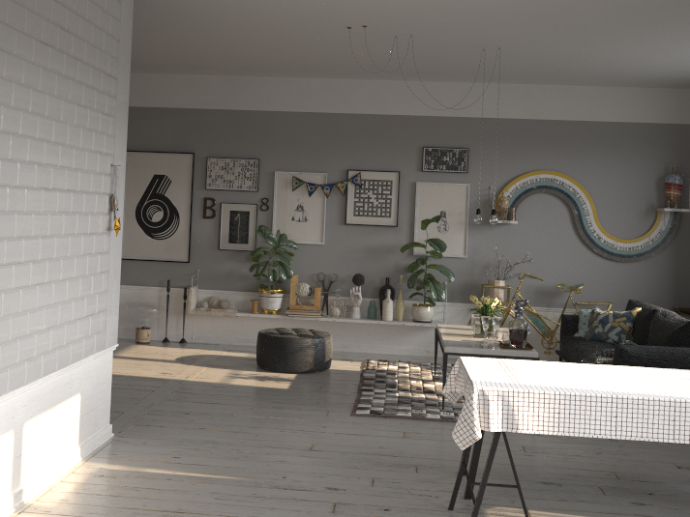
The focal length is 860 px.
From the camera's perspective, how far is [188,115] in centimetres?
949

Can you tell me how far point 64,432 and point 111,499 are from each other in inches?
23.4

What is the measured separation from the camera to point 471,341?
7085 millimetres

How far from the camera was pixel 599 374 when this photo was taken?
4.19 metres

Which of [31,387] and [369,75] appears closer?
[31,387]

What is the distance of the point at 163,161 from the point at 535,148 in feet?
13.5

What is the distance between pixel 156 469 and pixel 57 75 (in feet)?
7.43

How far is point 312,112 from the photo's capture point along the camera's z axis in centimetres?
940

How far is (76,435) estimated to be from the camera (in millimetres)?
4974

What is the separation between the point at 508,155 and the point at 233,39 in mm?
3447

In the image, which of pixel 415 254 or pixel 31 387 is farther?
pixel 415 254

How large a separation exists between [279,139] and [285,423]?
13.6 ft

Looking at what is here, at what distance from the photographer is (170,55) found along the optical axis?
8284mm

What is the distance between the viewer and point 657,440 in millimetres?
3681

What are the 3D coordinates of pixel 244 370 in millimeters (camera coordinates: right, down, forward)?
(-943, 1045, 8066)

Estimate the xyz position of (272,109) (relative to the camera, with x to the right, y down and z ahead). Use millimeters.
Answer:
(-809, -1660, 9430)

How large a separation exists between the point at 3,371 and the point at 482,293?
19.8ft

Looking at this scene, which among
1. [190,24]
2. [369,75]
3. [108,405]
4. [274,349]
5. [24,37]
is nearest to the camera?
[24,37]

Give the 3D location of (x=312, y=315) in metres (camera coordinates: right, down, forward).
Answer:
(-0.35, 0.60, 9.19)

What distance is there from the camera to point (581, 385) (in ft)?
12.7

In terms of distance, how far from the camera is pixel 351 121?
9386 millimetres

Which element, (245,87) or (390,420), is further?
(245,87)

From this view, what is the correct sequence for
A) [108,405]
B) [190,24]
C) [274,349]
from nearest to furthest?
[108,405]
[190,24]
[274,349]
